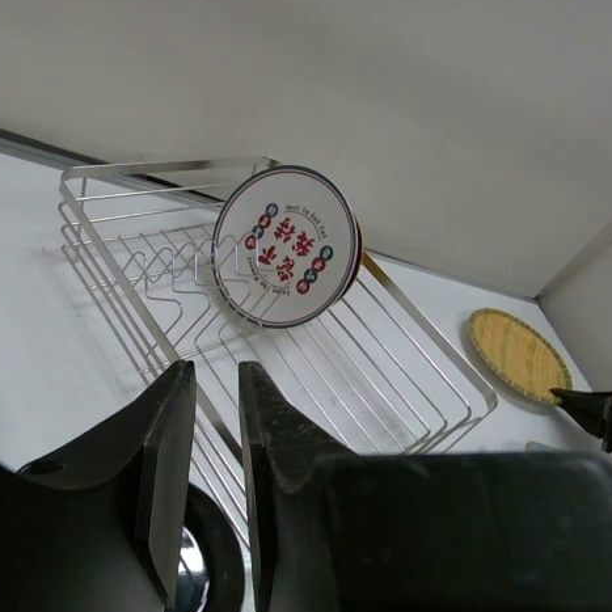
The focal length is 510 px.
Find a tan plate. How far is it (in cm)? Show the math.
Pixel: (516, 353)
Endpoints: (476, 311), (552, 387)
Apparent span = √((552 - 476)² + (387 - 311)²) = 107 px
True span ≈ 15.8 cm
Depth = focal length × true span / apparent span = 510 × 15.8 / 107 = 75.3 cm
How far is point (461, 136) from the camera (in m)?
0.73
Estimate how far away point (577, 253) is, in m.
0.93
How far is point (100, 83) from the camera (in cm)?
62.7
